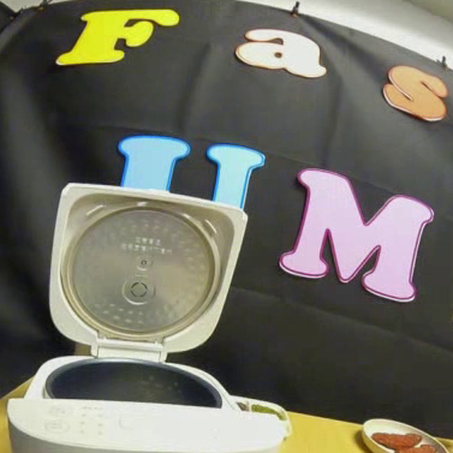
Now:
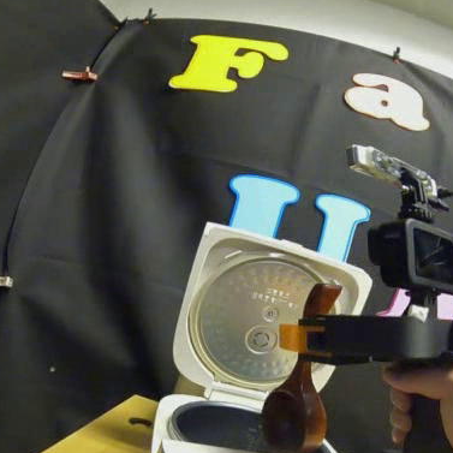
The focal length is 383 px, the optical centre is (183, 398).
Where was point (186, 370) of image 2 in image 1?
[68, 331]
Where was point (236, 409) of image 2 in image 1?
[124, 363]
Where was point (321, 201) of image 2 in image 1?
[213, 151]
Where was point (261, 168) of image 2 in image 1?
[150, 128]
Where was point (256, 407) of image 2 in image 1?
[147, 359]
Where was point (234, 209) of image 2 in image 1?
[125, 170]
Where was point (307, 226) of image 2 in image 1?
[199, 177]
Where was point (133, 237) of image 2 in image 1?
[25, 212]
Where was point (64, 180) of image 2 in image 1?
out of view
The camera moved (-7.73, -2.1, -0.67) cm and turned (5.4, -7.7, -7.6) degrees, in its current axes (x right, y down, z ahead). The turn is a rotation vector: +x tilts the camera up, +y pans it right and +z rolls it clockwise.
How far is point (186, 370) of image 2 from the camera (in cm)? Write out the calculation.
Match in image 1: (68, 331)
Lens distortion: too large to triangulate
Depth ≈ 51.3 cm
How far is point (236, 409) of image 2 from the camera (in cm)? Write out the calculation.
Match in image 1: (124, 363)
Lens distortion: too large to triangulate
Depth ≈ 51.1 cm
